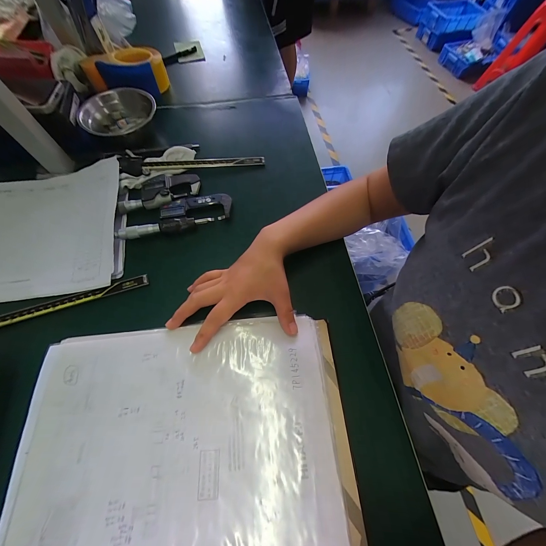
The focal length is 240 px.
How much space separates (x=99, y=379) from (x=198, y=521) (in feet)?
0.556

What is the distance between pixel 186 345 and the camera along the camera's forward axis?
0.278 metres

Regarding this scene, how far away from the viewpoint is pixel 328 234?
1.100ft

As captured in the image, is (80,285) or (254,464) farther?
(80,285)

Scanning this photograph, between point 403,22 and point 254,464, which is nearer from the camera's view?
point 254,464

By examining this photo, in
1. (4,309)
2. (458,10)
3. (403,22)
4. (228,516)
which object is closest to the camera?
(228,516)

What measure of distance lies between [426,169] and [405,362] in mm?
183

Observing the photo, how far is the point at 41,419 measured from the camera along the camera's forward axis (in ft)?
0.800

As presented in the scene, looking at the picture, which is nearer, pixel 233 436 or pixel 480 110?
pixel 480 110

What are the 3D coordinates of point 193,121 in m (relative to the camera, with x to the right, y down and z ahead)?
(-0.173, -0.328, 0.513)

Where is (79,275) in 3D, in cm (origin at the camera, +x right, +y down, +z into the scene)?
(-26.6, 0.3, 32.6)

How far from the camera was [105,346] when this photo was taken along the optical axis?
0.276 metres

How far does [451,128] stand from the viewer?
20.1 cm

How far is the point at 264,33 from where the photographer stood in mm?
515

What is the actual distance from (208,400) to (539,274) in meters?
0.293

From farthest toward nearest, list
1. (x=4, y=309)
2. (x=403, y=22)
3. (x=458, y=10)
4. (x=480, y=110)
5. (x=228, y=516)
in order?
(x=403, y=22) > (x=458, y=10) > (x=4, y=309) > (x=228, y=516) > (x=480, y=110)

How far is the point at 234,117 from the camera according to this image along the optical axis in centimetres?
48.6

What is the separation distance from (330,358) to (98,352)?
273 millimetres

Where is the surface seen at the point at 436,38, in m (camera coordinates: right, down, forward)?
(1.052, -1.511, 1.525)

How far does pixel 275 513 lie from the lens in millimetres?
215

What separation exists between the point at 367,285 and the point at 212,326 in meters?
0.598

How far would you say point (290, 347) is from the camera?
0.905ft

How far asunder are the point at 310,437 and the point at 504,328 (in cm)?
19.4
